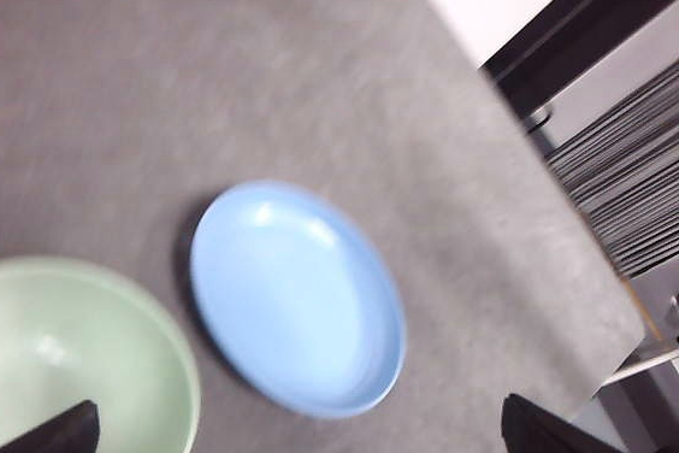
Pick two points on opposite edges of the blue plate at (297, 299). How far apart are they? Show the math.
Real span ≈ 19.7 cm
Edges: (214, 201), (381, 398)
Apparent span = √((381 − 214)² + (398 − 201)²) = 258 px
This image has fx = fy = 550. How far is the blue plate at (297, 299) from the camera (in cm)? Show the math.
Distance = focal length × real span ÷ apparent span = 550 × 19.7 ÷ 258 = 42.0 cm
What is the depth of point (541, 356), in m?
0.65
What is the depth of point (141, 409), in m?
0.31
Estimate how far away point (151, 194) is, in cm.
41.1
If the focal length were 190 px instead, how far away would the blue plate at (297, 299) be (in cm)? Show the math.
Distance = focal length × real span ÷ apparent span = 190 × 19.7 ÷ 258 = 14.5 cm
